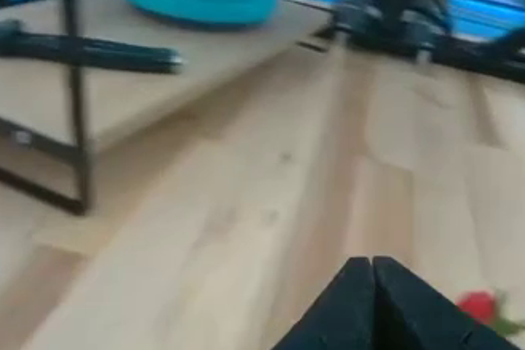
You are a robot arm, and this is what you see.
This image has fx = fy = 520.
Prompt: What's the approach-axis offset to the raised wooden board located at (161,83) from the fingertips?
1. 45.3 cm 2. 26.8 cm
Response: 2.

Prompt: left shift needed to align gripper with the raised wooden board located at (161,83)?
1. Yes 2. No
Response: 1.

